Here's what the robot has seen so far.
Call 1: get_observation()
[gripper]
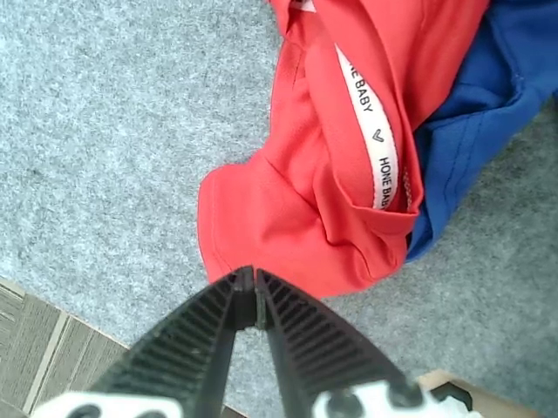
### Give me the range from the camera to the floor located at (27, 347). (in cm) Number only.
106.7

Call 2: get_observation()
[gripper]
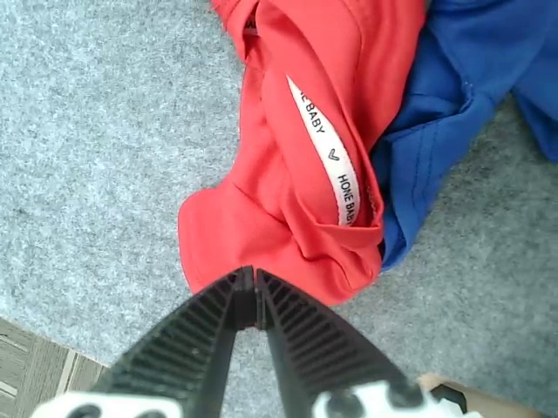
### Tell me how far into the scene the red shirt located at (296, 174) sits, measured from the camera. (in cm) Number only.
15.8

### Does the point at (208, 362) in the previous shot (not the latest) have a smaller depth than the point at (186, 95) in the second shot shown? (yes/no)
Yes.

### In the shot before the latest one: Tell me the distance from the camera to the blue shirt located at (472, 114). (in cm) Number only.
16.1

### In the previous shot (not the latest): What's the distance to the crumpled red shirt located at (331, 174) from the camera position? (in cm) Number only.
16.4

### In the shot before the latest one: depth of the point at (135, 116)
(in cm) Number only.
23.1

